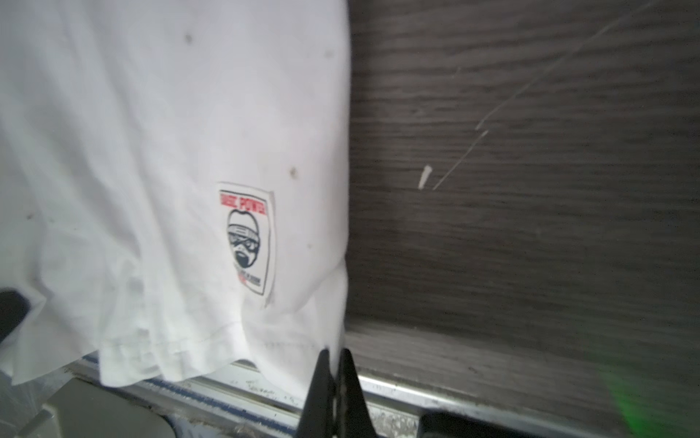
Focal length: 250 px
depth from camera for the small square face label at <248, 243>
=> That's 10.4 centimetres.
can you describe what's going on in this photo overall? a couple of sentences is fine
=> a white piece of fabric with a small patch showing a face and red lettering hangs over a dark grey wood-grain surface. dark gripper tips come in from the bottom near the fabric's edge, close to a metallic strip. there's also a green glow in the lower right corner.
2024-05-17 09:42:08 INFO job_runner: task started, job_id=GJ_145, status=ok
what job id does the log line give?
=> the job id is GJ_145.
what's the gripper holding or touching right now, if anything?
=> it looks like the gripper tips are at the edge of the white fabric, pinching or touching it.
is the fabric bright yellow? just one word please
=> no
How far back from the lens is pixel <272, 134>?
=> Close to 8.4 centimetres.
